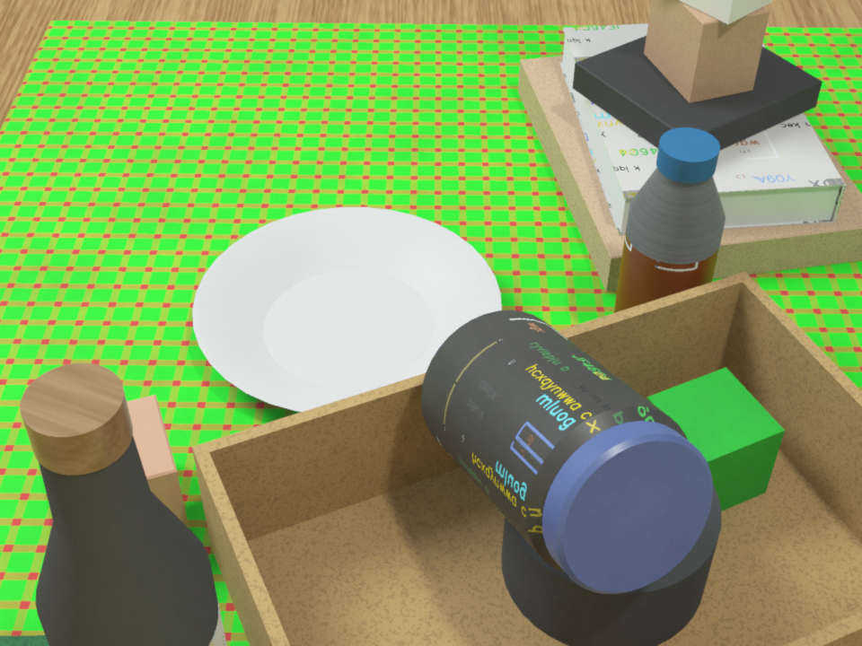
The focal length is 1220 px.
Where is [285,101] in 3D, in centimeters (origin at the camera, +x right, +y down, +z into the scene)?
(-10.6, -16.2, 89.4)

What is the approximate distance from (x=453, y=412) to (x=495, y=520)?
0.110 metres

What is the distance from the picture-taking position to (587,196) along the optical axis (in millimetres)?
767

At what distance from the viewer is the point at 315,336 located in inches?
27.88

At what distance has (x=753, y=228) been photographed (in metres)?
0.745

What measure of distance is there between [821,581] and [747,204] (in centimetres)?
24.5

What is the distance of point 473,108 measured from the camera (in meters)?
0.890

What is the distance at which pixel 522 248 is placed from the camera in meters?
0.773

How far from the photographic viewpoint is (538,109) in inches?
33.51

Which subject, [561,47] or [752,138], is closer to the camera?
[752,138]

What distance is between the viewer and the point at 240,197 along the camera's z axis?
81.0cm

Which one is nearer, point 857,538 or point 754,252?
point 857,538

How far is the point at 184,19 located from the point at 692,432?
2.083 metres

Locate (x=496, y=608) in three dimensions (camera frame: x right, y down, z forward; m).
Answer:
(0.031, 0.135, 0.576)

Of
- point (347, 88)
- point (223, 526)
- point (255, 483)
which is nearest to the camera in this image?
point (223, 526)

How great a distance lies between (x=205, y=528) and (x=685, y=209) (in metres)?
0.290

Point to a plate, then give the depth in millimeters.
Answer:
(337,303), 729 millimeters

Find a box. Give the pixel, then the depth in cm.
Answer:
(704,49), 73.0 cm

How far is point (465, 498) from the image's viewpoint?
0.623m
